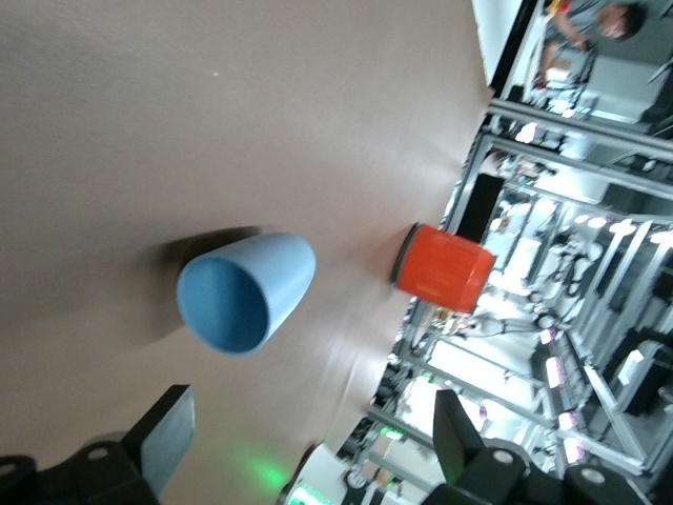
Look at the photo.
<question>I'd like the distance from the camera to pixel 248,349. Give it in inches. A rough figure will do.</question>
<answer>Roughly 12 inches</answer>
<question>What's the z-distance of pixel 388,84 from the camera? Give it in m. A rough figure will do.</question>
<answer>Roughly 0.52 metres</answer>
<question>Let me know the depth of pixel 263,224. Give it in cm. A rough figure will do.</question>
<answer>Roughly 38 centimetres</answer>
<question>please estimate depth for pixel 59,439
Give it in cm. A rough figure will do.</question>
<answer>Roughly 25 centimetres</answer>
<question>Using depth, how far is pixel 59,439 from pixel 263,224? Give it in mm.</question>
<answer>Roughly 216 millimetres</answer>
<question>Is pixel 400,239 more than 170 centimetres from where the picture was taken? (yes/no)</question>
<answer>No</answer>
